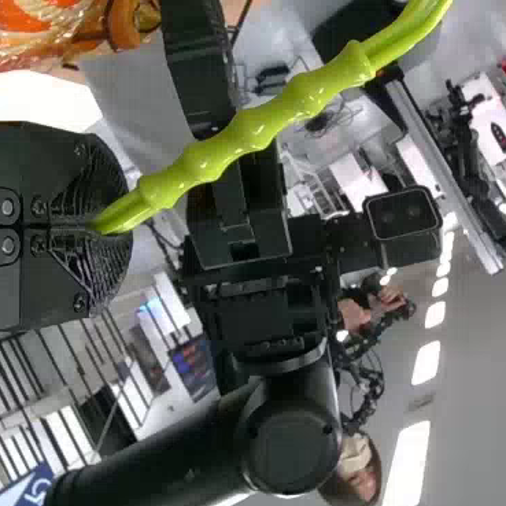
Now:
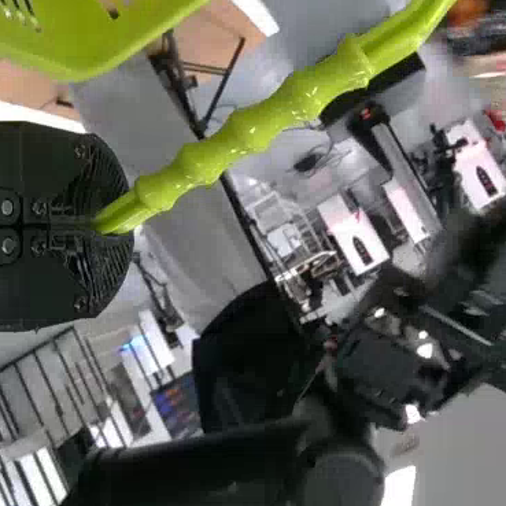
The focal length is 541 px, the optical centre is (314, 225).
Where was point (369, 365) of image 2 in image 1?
moved
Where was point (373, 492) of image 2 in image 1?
moved
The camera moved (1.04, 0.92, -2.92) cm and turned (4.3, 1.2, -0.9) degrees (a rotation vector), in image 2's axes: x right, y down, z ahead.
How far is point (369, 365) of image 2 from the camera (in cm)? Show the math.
Same point in image 1: it moved, so can't triangulate
Estimated depth ≈ 38.5 cm
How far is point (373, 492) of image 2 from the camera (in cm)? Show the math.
Same point in image 1: it moved, so can't triangulate
Estimated depth ≈ 38.6 cm
